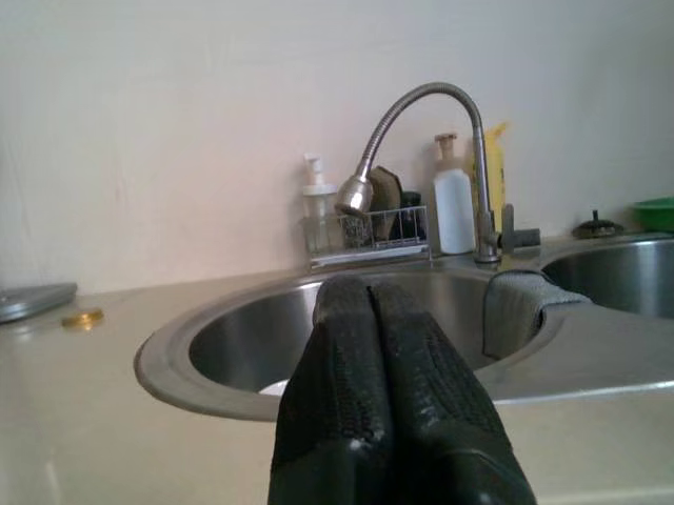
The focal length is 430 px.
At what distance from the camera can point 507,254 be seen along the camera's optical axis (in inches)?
22.46

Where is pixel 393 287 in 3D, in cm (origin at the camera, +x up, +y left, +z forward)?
(-0.7, -1.1, 8.8)

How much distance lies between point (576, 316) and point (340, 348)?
1.182 ft

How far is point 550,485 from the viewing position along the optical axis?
17.1 centimetres

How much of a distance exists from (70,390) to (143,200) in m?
0.446

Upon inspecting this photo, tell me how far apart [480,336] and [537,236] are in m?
0.236

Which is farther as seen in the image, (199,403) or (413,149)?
(413,149)

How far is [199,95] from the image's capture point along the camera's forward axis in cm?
69.2

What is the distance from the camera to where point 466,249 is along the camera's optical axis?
2.138 ft

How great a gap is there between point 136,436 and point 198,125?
559 mm

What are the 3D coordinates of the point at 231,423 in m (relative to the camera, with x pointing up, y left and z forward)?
(-0.100, 0.065, 0.253)

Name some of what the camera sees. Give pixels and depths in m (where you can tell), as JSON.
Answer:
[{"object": "double stainless-steel sink", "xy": [169, 352], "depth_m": 0.395}, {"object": "pale countertop", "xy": [63, 420]}]

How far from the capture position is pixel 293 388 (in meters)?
0.069

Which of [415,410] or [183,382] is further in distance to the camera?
[183,382]

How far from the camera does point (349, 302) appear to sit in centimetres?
8.0

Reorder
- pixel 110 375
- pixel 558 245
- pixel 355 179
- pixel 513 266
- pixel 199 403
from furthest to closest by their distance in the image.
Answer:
pixel 558 245, pixel 513 266, pixel 355 179, pixel 110 375, pixel 199 403

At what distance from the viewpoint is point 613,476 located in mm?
171

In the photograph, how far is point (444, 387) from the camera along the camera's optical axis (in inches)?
2.45
